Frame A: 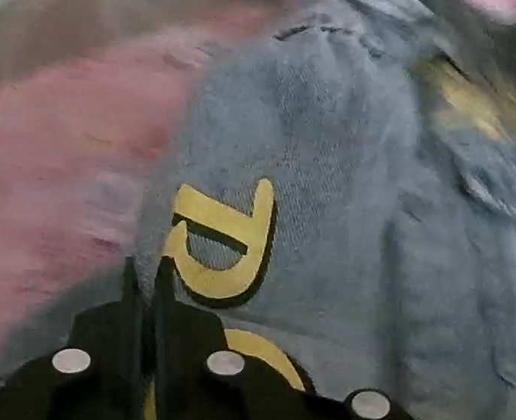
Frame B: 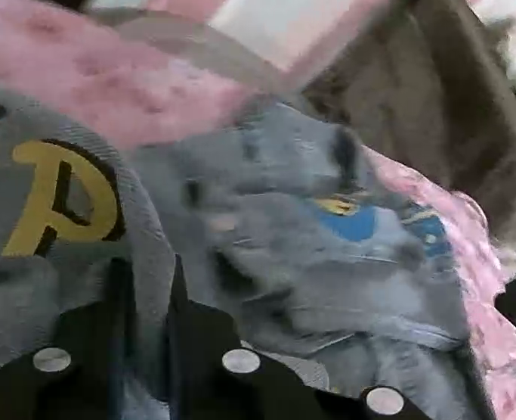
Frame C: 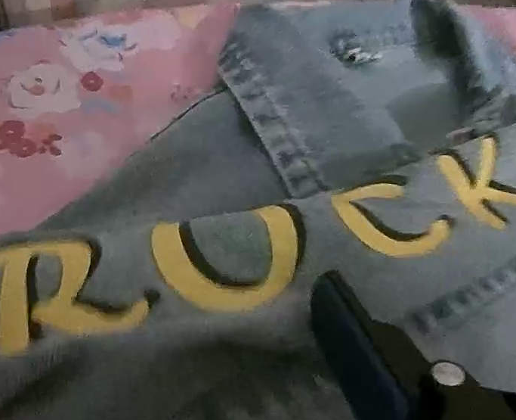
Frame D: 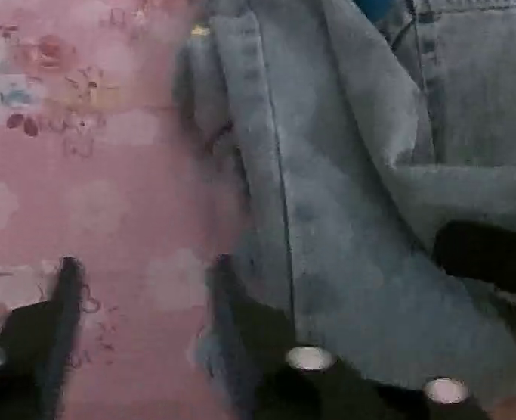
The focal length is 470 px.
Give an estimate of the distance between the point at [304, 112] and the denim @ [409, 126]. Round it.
The denim @ [409, 126] lies at a distance from the point at [304, 112] of about 4 cm.
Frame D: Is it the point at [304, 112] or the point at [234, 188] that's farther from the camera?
Looking at the point at [304, 112] and the point at [234, 188], the one further back is the point at [234, 188].
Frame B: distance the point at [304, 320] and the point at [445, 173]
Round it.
The distance from the point at [304, 320] to the point at [445, 173] is 61 cm.
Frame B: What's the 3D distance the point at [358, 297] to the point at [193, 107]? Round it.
The real-world distance between the point at [358, 297] and the point at [193, 107] is approximately 22 cm.
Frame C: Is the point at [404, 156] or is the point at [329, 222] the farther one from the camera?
Looking at the point at [404, 156] and the point at [329, 222], the one further back is the point at [404, 156].
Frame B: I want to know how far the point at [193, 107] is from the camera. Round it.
The scene depth at the point at [193, 107] is 41 cm.
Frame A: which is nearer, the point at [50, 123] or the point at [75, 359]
Checking the point at [50, 123] against the point at [75, 359], the one with less depth is the point at [75, 359].
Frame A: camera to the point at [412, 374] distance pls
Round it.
The camera is separated from the point at [412, 374] by 16 cm.
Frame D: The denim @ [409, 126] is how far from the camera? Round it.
The distance from the camera to the denim @ [409, 126] is 15 cm.
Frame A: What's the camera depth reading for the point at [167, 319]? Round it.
The point at [167, 319] sits 9 cm from the camera.
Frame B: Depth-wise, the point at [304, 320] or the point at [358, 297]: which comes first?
Weighing the point at [304, 320] against the point at [358, 297] for camera distance, the nearer is the point at [304, 320].
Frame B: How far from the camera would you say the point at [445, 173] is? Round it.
From the lens, the point at [445, 173] is about 81 cm away.
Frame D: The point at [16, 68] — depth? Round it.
Measured from the camera, the point at [16, 68] is 21 cm away.
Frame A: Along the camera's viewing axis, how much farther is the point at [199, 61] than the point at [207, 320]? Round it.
Compared with the point at [207, 320], the point at [199, 61] is farther from the lens by 19 cm.
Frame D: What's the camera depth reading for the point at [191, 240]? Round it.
The scene depth at the point at [191, 240] is 18 cm.
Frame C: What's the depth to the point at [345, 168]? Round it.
The image puts the point at [345, 168] at a depth of 18 cm.
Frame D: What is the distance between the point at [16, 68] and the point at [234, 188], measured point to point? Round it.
The direct distance between the point at [16, 68] and the point at [234, 188] works out to 13 cm.
